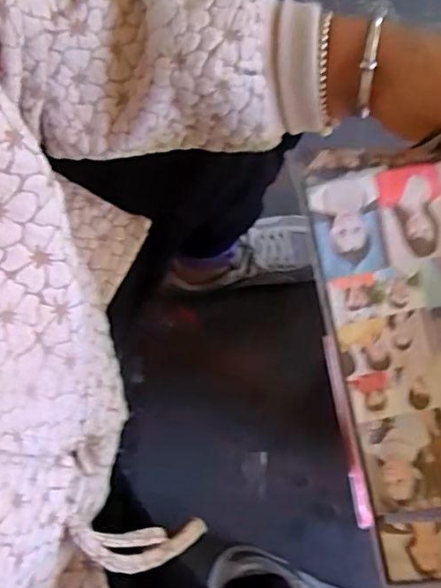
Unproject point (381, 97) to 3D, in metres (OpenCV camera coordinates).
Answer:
(0.091, -0.109, 0.299)

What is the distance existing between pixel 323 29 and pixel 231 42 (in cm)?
5.6

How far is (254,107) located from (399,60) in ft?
0.267

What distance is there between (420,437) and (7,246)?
0.714 feet

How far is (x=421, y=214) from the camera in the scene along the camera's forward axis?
0.929ft

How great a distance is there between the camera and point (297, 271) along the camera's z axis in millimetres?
716

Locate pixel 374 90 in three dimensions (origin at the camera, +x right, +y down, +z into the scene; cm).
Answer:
(8.7, -11.3, 30.0)

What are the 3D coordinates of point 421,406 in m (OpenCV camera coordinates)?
(0.109, 0.060, 0.289)

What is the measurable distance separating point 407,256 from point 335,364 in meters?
0.238

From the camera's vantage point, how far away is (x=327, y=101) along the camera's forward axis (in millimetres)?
313

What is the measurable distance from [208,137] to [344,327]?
14.3 centimetres

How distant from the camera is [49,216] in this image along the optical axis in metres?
0.254

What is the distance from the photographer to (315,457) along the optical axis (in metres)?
0.709

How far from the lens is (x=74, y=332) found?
280 mm

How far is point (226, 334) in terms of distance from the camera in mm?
777

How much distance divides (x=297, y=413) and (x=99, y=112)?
49.9 cm

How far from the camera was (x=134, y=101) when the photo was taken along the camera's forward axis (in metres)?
0.318

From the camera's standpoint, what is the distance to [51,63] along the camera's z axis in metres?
0.305
